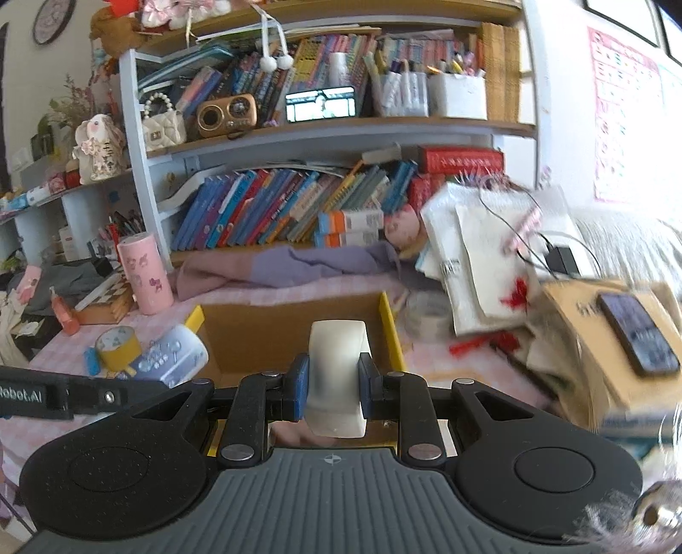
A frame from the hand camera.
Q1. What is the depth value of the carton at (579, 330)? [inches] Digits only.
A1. 10.9

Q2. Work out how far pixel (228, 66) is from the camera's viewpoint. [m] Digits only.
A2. 0.600

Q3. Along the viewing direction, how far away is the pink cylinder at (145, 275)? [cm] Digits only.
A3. 57.0

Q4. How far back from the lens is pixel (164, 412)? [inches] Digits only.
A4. 2.8

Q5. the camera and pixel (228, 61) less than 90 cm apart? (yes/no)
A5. Yes.

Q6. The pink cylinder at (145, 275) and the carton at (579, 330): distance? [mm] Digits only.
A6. 723

